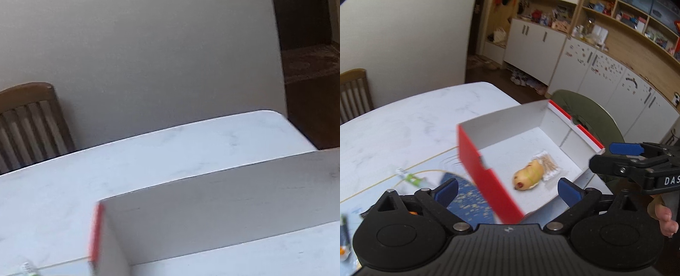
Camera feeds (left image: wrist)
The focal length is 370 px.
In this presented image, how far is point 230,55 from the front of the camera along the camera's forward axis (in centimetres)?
135.6

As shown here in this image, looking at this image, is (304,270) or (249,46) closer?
(304,270)

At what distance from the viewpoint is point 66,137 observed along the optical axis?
129.1 centimetres

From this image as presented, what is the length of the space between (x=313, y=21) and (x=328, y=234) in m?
2.92

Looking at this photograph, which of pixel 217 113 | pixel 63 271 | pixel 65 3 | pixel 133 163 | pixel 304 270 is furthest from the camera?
pixel 217 113

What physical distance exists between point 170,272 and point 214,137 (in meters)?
0.29

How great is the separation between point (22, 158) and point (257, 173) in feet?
3.92

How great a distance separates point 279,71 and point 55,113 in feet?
2.85

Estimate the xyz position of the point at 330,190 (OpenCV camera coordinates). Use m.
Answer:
(0.179, 0.053, 0.378)

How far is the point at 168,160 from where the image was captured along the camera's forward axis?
610 millimetres

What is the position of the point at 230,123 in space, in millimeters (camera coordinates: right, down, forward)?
(110, -28, 668)

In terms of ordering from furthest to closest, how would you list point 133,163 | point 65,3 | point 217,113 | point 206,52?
point 217,113 > point 206,52 > point 65,3 > point 133,163

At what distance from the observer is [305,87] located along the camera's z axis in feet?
8.00

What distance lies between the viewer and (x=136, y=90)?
136.6 cm

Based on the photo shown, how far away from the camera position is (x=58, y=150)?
1348 mm

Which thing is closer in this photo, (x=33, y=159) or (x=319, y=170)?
(x=319, y=170)

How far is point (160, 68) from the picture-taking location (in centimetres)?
134.3

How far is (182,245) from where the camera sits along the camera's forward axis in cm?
40.8

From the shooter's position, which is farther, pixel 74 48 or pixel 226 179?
pixel 74 48

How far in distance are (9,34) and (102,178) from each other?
2.863ft

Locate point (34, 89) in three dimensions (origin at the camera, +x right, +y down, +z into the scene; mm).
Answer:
(-466, -180, 1208)

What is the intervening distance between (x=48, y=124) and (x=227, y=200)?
1.06 metres

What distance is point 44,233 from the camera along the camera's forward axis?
0.52 m
